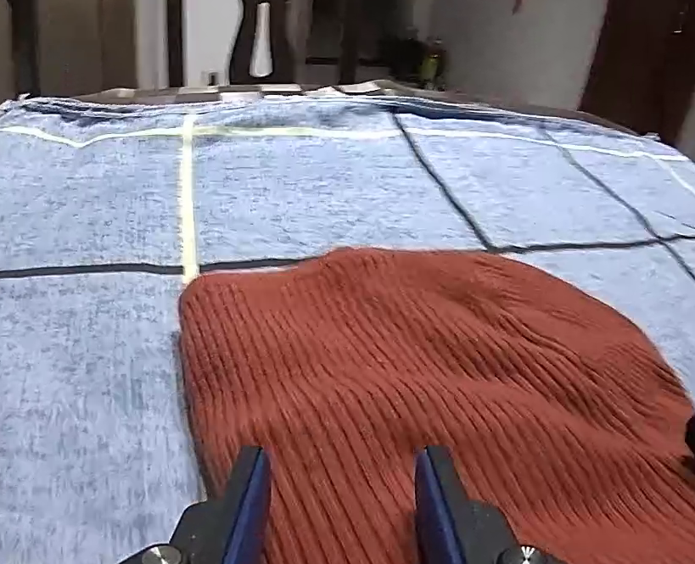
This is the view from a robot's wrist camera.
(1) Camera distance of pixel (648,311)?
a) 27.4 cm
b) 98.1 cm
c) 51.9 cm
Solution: a
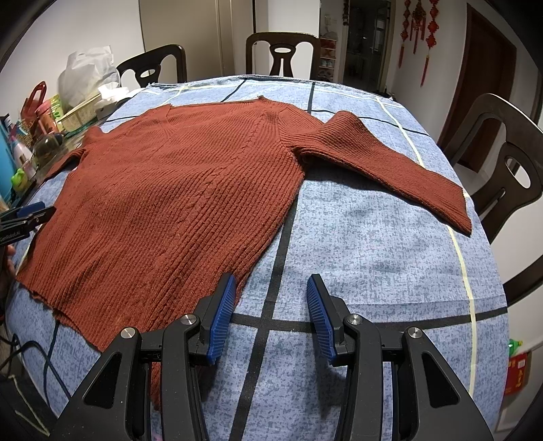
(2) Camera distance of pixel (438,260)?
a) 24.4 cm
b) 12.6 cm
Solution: b
